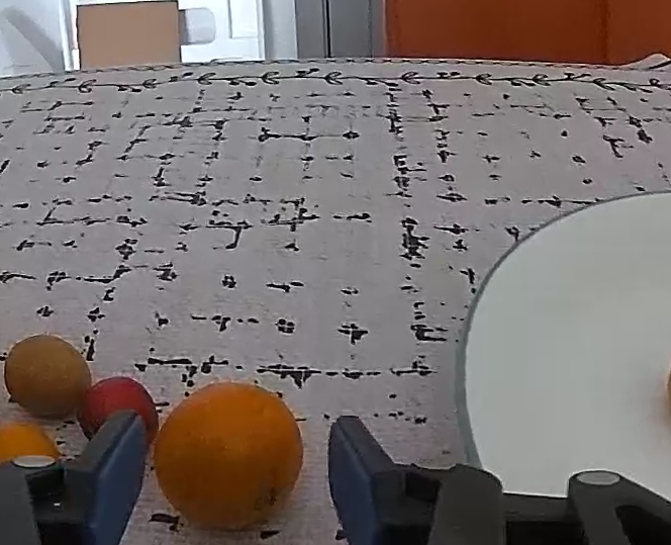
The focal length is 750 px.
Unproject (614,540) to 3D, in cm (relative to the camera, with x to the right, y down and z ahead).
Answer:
(3.2, 3.0, 7.6)

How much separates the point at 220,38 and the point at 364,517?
1.674m

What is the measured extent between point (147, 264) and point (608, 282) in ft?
0.556

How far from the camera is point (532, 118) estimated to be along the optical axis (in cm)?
38.3

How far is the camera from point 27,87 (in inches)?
18.03

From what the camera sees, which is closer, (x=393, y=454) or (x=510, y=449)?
(x=510, y=449)

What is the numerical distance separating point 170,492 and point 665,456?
14.1cm

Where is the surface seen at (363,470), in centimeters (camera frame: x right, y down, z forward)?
(0.4, 2.8, 10.5)

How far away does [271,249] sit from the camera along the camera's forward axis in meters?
0.291

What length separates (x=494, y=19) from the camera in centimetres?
64.6

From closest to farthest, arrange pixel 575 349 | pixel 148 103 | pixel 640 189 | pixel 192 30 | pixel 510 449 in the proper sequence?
pixel 510 449, pixel 575 349, pixel 640 189, pixel 148 103, pixel 192 30

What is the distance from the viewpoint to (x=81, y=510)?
0.089 metres

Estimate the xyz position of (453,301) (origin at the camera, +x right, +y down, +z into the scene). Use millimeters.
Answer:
(42, 11, 270)

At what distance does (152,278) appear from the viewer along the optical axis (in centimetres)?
27.6

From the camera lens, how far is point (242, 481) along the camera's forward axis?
0.178 metres

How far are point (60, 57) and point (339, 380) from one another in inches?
65.84

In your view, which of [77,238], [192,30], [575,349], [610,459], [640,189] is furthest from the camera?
[192,30]

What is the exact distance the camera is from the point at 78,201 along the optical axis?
12.81 inches

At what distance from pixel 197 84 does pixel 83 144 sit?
0.303 feet

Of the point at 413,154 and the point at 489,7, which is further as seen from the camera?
the point at 489,7

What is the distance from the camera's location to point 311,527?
0.193 metres

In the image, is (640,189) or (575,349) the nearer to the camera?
(575,349)

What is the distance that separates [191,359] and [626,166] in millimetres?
231
